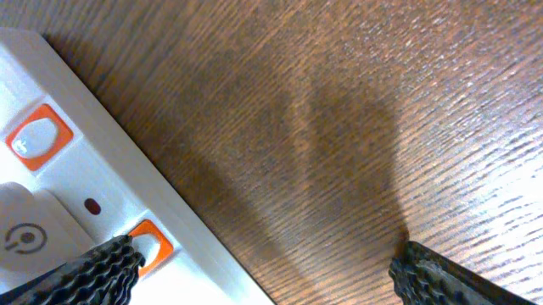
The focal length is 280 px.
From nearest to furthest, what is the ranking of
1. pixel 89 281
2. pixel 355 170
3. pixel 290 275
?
pixel 89 281, pixel 355 170, pixel 290 275

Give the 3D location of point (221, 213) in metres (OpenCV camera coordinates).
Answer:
(-0.020, 0.026, 0.115)

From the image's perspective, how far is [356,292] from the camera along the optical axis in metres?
0.11

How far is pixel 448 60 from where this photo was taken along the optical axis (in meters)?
0.08

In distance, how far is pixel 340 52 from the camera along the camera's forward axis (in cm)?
8.5

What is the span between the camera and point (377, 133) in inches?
3.51

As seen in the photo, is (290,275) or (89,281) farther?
(290,275)

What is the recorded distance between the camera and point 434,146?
0.09 m

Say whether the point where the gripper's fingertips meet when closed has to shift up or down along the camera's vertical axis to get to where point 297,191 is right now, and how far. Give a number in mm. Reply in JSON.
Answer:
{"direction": "up", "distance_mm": 20}

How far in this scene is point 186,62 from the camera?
0.328 ft

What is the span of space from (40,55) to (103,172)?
0.169 ft

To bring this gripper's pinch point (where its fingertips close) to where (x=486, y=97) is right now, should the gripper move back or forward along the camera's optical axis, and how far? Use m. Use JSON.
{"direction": "back", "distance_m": 0.017}

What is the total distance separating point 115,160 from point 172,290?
52 millimetres

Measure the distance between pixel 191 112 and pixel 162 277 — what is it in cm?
6.2

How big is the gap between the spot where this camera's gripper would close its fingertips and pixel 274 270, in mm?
27

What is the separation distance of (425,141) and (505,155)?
0.072ft

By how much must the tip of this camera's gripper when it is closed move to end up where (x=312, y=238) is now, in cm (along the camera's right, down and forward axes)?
(1.7, -0.1, 1.2)

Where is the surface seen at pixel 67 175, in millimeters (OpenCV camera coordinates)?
(-72, 9, 97)

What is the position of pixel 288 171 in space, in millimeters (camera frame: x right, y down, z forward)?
(7, 7, 101)

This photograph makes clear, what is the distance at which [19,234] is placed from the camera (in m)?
0.08

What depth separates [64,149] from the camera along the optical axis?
9.6 centimetres

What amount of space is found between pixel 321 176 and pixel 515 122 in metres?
0.06

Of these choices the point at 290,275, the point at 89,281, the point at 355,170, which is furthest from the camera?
the point at 290,275

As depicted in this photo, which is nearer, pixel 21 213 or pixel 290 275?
pixel 21 213

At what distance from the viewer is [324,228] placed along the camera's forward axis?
0.342 feet
